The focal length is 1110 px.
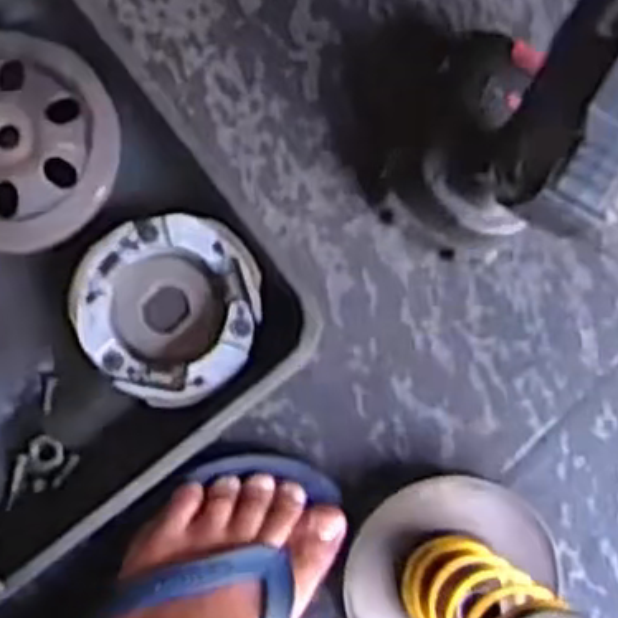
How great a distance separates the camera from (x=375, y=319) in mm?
666

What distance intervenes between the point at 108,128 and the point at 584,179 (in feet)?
0.939

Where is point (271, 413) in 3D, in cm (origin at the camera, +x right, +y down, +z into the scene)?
(-2.2, 6.2, 65.5)

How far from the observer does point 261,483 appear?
63.1 centimetres

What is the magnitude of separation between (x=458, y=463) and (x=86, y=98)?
30.2 cm

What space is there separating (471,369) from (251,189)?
0.169 m

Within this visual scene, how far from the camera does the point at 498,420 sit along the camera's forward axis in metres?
0.675

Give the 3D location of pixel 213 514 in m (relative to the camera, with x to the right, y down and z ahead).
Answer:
(-0.054, 0.116, 0.616)

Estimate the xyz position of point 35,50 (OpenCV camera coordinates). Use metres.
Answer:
(-0.148, -0.139, 0.599)

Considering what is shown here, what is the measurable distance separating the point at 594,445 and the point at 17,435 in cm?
34.5

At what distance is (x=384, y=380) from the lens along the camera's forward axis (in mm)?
668

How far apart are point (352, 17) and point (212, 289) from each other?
0.584ft

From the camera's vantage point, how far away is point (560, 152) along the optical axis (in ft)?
1.420

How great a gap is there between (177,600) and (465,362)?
8.77 inches

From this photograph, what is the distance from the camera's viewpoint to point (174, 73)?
2.130ft

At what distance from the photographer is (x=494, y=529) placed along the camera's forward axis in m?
0.646

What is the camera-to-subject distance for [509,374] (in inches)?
26.60

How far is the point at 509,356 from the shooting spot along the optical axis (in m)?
0.676
